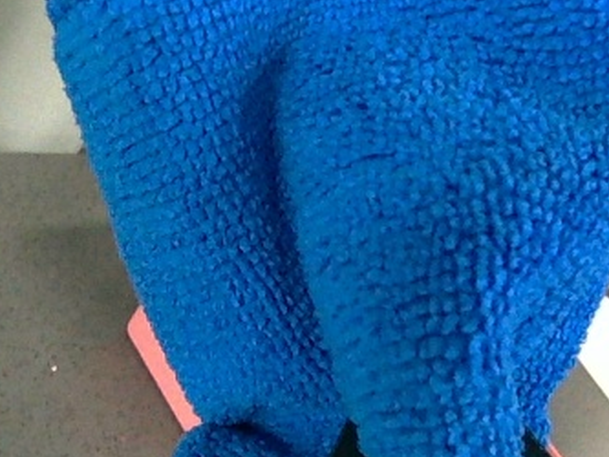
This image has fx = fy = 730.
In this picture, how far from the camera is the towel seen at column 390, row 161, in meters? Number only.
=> 0.080
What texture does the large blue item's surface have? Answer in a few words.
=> Fuzzy, with small nubby loops
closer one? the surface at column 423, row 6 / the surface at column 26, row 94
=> surface at column 423, row 6
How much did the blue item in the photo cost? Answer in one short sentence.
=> The photo can't show what it cost.
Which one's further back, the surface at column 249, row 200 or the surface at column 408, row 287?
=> surface at column 249, row 200
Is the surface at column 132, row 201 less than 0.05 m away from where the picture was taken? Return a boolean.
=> False
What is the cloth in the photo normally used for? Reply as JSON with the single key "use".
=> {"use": "wiping, cleaning or drying"}
